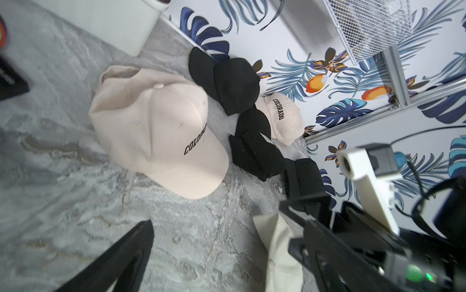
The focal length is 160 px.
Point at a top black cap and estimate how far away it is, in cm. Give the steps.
Pixel: (228, 79)
Edge pixels: (198, 48), (253, 104)
Apparent span = sqrt((253 - 198)^2 + (104 - 48)^2) = 78 px
Real span: about 22.8 cm
Distance = focal length * real span / apparent span = 160 * 22.8 / 78 = 46.8 cm
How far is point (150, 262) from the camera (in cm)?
24.0
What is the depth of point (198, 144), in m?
0.375
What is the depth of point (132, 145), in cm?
24.3
